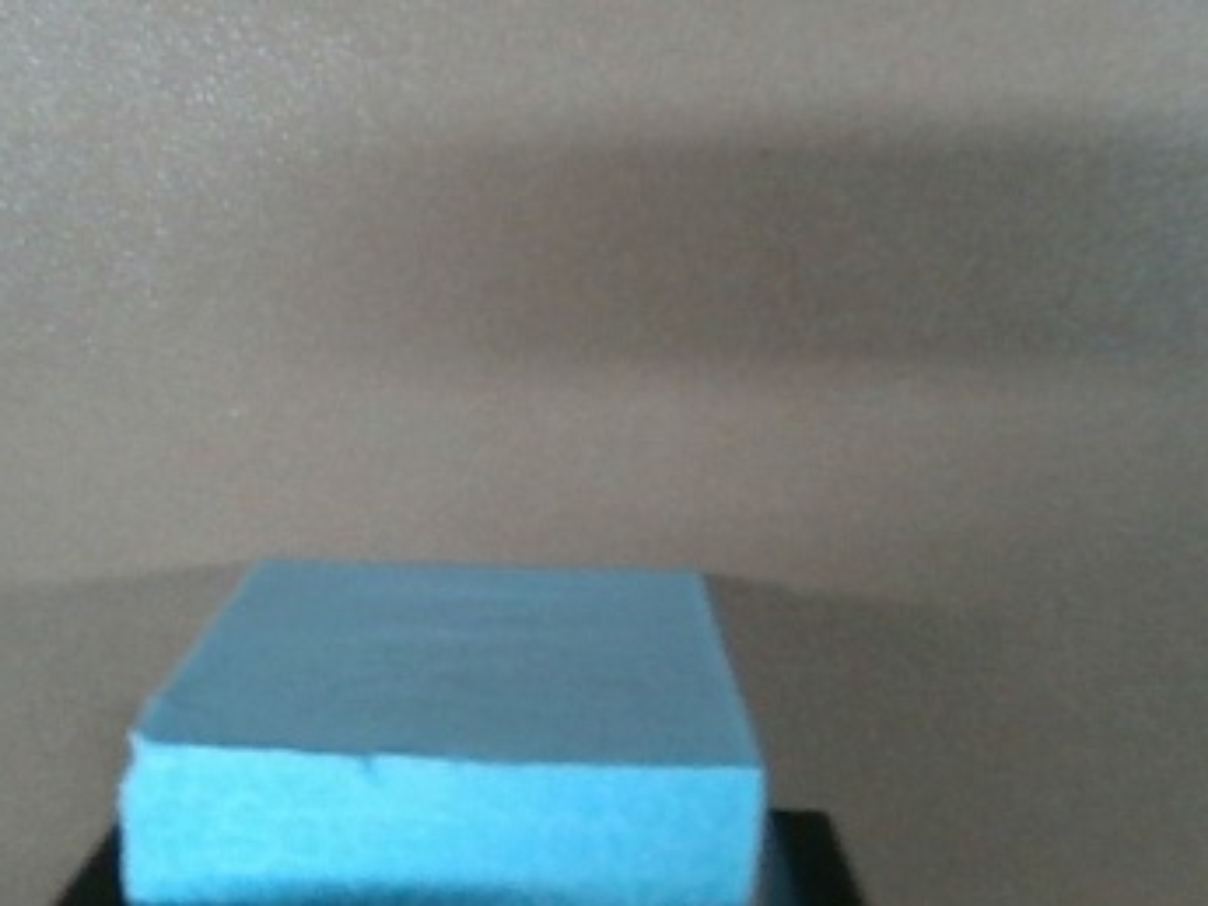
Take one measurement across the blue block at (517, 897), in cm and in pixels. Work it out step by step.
Real span ≈ 5.4 cm
Edge pixels: (127, 897), (747, 897)
Span in pixels = 747 - 127 = 620 px
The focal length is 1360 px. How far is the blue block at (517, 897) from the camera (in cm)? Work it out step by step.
Distance from the camera = focal length × real span / span in pixels = 1360 × 5.4 / 620 = 11.8 cm
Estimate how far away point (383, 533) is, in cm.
17.8
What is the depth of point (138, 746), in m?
0.115
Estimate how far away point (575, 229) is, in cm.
17.2
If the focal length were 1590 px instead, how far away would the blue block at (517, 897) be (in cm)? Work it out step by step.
Distance from the camera = focal length × real span / span in pixels = 1590 × 5.4 / 620 = 13.8 cm
